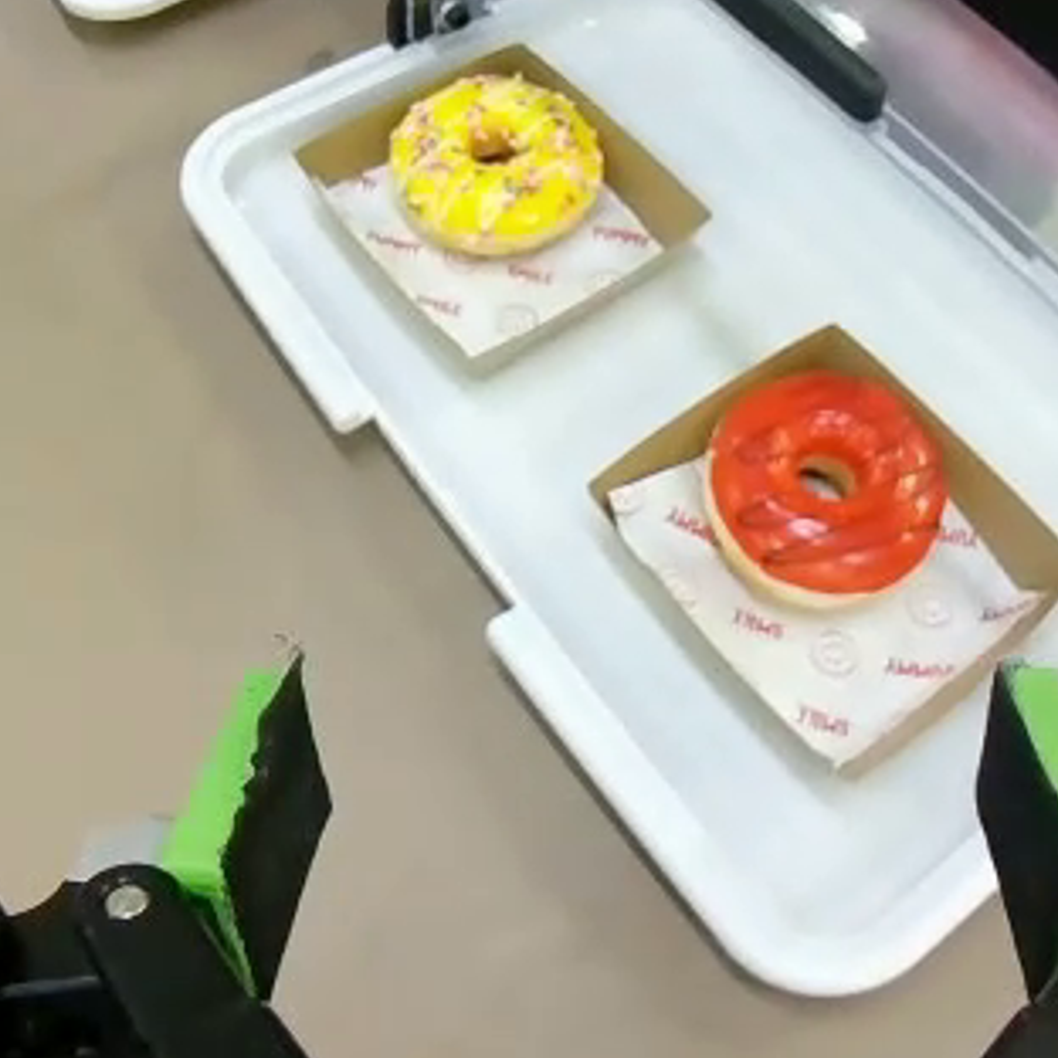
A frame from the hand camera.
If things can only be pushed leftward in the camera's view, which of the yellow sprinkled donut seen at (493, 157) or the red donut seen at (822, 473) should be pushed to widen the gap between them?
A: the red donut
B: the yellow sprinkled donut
B
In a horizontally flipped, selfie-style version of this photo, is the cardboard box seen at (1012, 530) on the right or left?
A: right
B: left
B
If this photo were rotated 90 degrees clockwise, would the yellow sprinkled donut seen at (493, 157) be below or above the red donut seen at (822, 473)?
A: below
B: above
B
